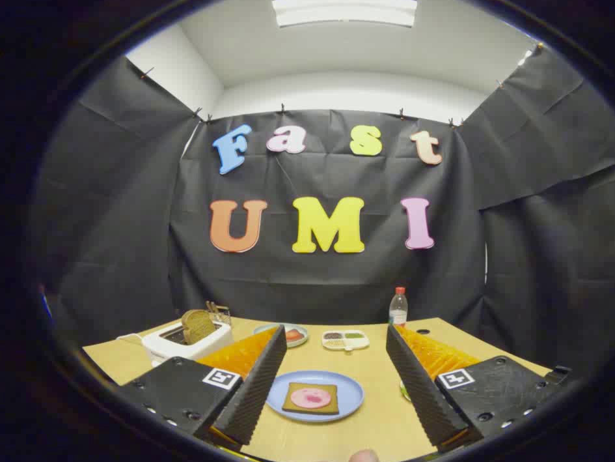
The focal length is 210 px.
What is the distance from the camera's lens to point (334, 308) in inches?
35.87

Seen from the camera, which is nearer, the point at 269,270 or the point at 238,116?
the point at 269,270

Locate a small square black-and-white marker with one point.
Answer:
[222,378]

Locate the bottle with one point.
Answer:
(399, 307)

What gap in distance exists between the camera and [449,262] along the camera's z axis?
34.50 inches

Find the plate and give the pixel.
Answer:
(349,403)

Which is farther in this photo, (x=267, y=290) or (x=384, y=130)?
(x=384, y=130)

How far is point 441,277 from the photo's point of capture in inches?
34.58

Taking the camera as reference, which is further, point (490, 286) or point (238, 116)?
point (238, 116)

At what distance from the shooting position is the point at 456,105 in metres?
1.019

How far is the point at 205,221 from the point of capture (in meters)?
1.019

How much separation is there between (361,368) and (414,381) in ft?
1.607

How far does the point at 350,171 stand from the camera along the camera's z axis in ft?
3.380

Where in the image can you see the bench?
[371, 425]

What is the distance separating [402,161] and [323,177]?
0.444 meters

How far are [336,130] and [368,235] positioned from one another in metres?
0.708

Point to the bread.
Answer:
(311, 397)

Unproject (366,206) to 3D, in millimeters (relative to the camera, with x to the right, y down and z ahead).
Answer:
(285, -137, 998)

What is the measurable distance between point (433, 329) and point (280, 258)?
29.72 inches

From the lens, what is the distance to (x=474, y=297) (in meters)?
0.787

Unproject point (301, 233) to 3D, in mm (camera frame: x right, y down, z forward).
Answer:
(-29, 14, 1002)

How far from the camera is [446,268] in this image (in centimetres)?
88.0
